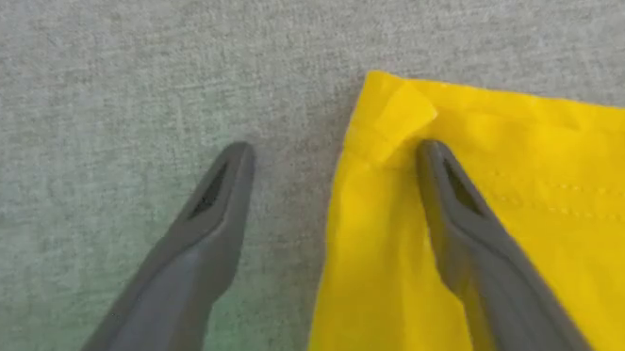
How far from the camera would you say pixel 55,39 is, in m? Pixel 55,39 sits 0.114 m from the camera.
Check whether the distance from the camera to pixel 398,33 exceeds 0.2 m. Nope.
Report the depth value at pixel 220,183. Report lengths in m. The distance from the camera to pixel 220,183 is 0.096 m.
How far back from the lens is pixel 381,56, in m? Pixel 381,56 lies at roughly 0.114 m from the camera.
